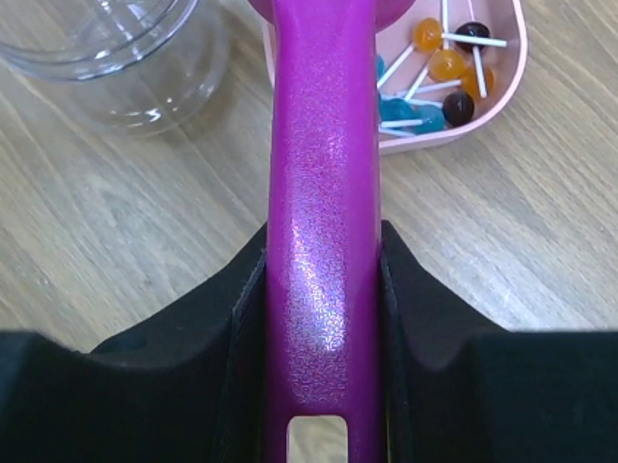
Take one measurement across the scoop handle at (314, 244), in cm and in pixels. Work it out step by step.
Real size ~ 2.2 cm
Endpoints: (268, 244), (379, 244)
Size in the image = 379 - 268 = 111 px
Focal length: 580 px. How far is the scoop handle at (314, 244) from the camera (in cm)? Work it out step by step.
Depth = focal length * real size / size in the image = 580 * 2.2 / 111 = 11.5 cm
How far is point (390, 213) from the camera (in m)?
0.259
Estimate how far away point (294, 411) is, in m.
0.100
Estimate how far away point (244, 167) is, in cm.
26.3
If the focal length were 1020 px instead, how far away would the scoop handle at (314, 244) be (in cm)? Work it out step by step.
Depth = focal length * real size / size in the image = 1020 * 2.2 / 111 = 20.2 cm
